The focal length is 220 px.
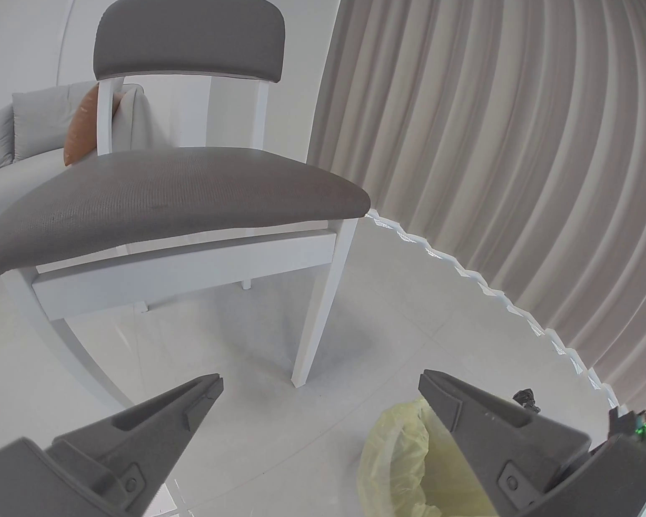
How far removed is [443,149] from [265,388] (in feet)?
4.658

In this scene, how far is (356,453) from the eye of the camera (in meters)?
0.342

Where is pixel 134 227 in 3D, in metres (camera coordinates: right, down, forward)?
(-0.125, -0.022, 0.114)

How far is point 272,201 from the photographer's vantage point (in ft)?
0.559

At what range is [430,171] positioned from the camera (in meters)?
1.178

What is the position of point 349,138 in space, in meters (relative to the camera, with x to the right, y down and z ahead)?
(0.223, -0.986, 1.642)

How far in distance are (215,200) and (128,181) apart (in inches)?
4.08

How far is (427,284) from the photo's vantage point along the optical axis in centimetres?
95.5

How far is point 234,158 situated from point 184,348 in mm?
468

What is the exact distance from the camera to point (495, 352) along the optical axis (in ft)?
2.144

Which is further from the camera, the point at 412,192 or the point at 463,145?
the point at 412,192

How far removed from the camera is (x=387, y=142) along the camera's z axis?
139.1cm

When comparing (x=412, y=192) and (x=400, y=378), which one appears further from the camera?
(x=412, y=192)

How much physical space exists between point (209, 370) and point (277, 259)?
40.8 centimetres

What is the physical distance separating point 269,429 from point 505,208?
1353 mm

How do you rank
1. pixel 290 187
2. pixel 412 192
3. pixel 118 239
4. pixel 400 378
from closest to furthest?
pixel 118 239 → pixel 290 187 → pixel 400 378 → pixel 412 192

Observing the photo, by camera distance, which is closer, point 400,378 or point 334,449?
point 334,449

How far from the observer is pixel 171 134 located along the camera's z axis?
0.796 metres

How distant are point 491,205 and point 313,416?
126.8cm

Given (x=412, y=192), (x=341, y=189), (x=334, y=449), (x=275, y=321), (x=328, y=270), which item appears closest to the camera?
(x=341, y=189)

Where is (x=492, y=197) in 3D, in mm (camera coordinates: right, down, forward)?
(917, -337, 974)

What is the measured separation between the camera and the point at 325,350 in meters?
0.559

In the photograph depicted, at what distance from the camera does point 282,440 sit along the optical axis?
342mm
